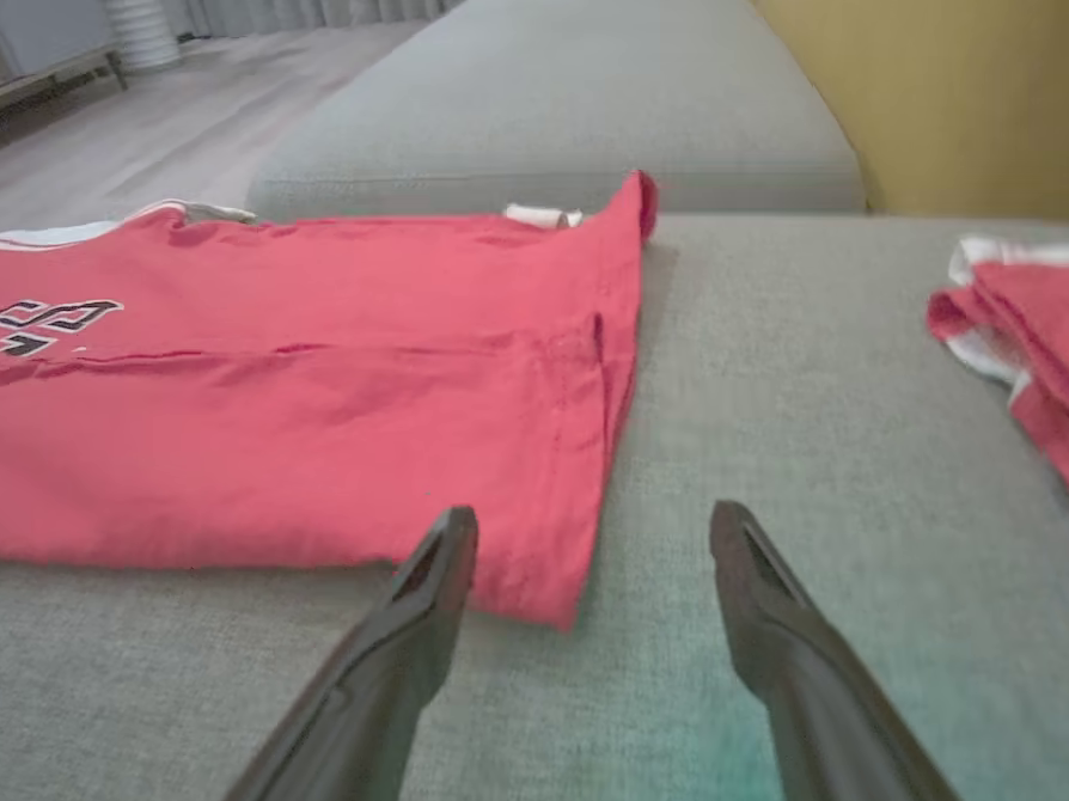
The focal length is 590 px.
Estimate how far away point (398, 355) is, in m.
0.19
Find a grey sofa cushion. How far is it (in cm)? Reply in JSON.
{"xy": [549, 91], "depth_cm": 53.0}
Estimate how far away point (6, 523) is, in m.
0.15
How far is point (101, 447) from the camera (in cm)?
17.1
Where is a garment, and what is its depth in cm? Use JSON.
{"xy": [219, 393], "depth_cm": 18.8}
